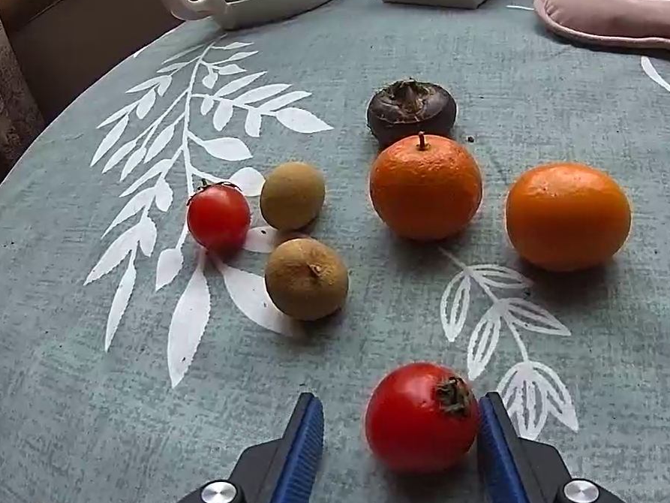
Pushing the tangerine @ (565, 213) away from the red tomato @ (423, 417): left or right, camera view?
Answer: right
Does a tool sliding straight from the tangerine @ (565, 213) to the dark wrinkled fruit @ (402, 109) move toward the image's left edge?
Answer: yes
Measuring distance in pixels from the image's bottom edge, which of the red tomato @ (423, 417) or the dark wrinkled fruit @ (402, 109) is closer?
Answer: the red tomato
